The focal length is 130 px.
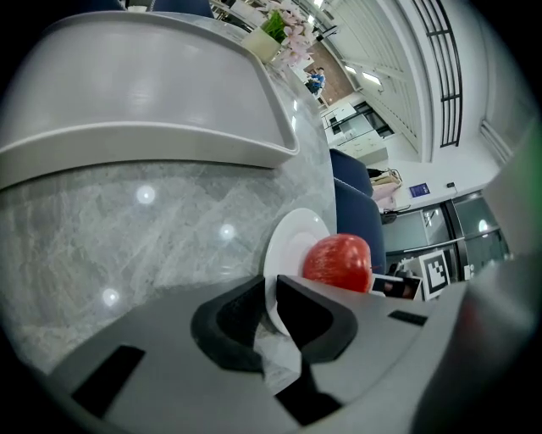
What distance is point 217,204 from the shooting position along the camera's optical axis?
0.092m

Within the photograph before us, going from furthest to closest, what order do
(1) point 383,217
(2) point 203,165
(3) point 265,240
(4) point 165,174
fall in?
(1) point 383,217
(3) point 265,240
(2) point 203,165
(4) point 165,174

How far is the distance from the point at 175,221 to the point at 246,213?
0.185ft

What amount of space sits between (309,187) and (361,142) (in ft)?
13.952

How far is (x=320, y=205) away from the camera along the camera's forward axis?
22.5cm

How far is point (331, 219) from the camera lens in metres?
0.253

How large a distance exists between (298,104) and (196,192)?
1.335 feet

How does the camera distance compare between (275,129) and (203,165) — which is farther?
(275,129)

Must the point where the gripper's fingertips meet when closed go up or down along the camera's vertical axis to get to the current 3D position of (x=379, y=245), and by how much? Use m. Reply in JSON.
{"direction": "down", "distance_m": 0.029}

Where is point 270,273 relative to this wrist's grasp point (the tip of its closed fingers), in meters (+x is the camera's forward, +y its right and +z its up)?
(0.003, -0.007, -0.001)

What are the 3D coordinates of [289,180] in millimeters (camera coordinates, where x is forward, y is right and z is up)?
(169, 26, 46)

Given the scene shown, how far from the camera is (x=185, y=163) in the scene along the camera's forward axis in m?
0.079

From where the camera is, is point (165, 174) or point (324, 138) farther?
point (324, 138)

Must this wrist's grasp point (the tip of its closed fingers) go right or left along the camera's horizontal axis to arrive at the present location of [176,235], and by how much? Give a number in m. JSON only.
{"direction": "left", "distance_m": 0.065}

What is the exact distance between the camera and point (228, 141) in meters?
0.078

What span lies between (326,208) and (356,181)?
510mm

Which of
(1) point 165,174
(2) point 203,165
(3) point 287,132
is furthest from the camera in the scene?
(3) point 287,132

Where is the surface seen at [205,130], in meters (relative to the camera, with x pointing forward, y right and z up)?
(0.062, -0.037, 0.049)

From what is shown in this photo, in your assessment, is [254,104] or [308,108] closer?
[254,104]

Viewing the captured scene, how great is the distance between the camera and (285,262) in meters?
0.127

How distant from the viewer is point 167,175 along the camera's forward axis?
69mm

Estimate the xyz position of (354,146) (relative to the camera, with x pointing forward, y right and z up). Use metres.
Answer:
(3.077, 2.463, 2.000)

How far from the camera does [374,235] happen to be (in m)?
0.294

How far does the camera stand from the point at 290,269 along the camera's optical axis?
12.9 centimetres

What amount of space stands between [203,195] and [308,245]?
0.125m

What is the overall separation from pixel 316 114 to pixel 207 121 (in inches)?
21.49

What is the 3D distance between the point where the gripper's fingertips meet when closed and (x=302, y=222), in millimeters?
66
